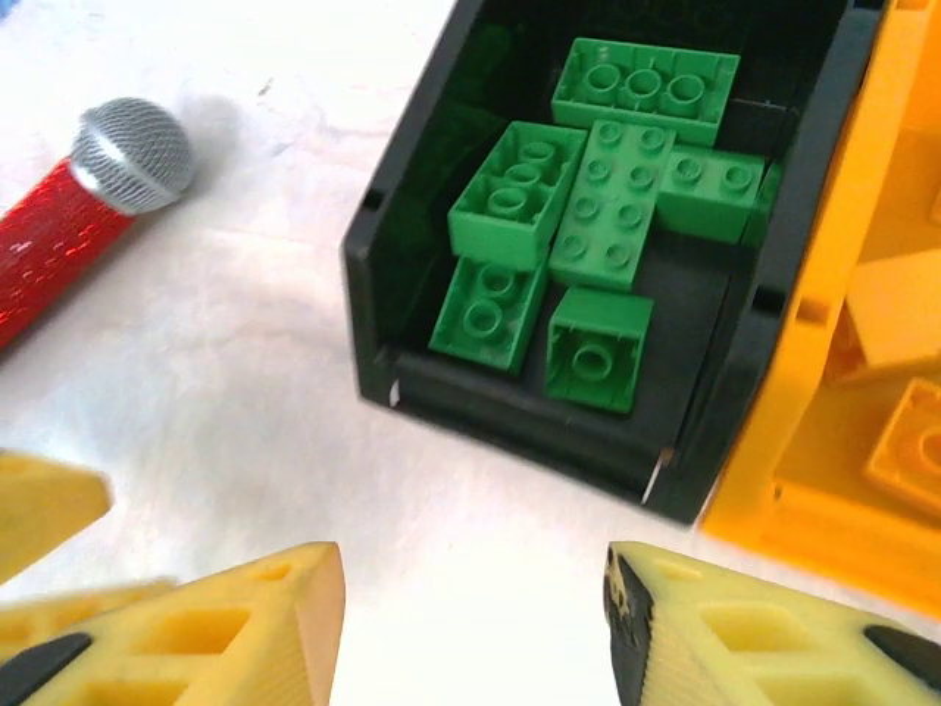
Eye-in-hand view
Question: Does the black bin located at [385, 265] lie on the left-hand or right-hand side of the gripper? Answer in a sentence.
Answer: Pretty sure it's left.

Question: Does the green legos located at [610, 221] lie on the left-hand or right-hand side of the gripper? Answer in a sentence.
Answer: Pretty sure it's right.

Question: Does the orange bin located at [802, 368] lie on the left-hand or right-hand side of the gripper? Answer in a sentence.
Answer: Pretty sure it's right.

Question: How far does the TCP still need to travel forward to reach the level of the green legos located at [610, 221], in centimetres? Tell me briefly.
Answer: Something like 14.5 cm.

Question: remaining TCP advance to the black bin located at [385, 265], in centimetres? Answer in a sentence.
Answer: It's 10.8 cm.

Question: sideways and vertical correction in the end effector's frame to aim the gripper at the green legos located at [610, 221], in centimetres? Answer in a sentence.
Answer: Move 5.2 cm right and 2.3 cm up.

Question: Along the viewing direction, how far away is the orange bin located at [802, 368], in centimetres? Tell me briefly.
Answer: 13.2 cm, roughly.

